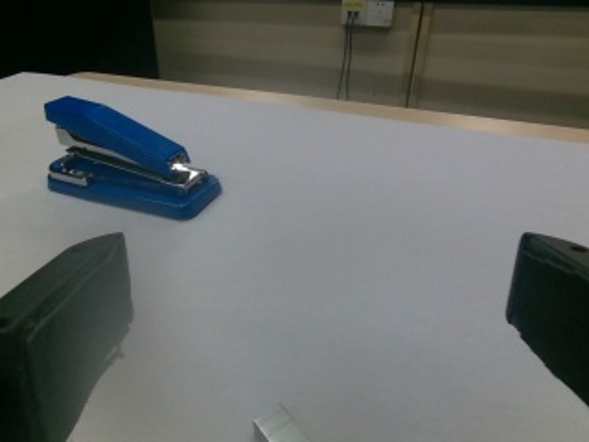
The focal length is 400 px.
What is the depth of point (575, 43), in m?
1.212
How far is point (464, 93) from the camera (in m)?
1.389
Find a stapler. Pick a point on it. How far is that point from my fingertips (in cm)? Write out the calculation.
Where the fingertips would meet: at (312, 243), depth ~ 11.2 cm
Stapler: at (126, 170), depth ~ 28.3 cm
Ahead = object depth - fingertip depth = 28.3 - 11.2 = 17.1 cm
Right of the fingertips ~ -11.8 cm
Down from the fingertips ~ -4.2 cm
Straight-line distance = sqrt(ahead**2 + right**2 + down**2) = sqrt(17.1**2 + (-11.8)**2 + (-4.2)**2) = 21.2 cm
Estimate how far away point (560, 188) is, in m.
0.285
